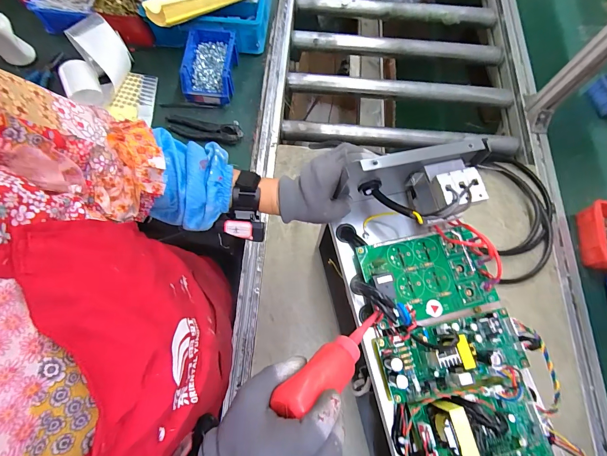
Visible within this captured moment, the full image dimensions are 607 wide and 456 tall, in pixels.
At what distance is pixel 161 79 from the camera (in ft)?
2.378

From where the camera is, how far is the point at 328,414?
0.810 feet

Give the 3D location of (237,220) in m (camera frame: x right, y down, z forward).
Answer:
(-0.092, -0.011, 0.433)

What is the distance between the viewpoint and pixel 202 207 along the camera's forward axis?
0.383 m

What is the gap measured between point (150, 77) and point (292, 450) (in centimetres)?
79.0

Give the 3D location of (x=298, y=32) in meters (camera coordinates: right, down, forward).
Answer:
(-0.014, -0.532, 0.845)

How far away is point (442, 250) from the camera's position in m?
0.426

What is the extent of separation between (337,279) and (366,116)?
26.62 inches

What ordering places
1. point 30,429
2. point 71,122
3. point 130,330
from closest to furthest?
point 30,429 < point 130,330 < point 71,122

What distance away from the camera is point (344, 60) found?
113.3 cm

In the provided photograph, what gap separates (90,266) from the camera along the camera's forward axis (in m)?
0.214

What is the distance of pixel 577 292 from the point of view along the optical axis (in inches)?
24.92

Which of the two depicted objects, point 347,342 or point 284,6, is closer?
point 347,342

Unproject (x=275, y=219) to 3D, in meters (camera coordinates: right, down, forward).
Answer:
(-0.058, -0.019, 0.657)

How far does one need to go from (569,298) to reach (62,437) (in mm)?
818

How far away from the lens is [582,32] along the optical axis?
2.918 feet

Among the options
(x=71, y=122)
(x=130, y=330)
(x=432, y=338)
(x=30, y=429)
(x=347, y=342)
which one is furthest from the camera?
(x=432, y=338)

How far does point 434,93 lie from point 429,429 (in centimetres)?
75.5

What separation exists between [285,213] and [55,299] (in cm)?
28.2

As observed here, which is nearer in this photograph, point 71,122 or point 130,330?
point 130,330

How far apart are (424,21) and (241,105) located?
66.8 centimetres

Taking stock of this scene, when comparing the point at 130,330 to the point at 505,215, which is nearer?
the point at 130,330

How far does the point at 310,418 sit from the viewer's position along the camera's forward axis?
0.801 feet
